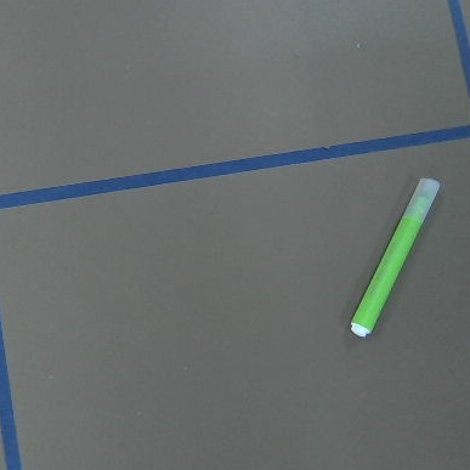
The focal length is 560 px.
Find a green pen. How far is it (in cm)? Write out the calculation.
Position in the image: (366, 316)
Edge pixels: (357, 335), (432, 180)
Size in pixels = √((432 − 357)² + (335 − 180)²) = 172 px
Physical size ≈ 11.6 cm
Distance from the camera = focal length × physical size / size in pixels = 560 × 11.6 / 172 = 37.8 cm
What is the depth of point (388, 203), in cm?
38.2
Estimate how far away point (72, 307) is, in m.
0.39
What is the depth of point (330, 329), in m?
0.38
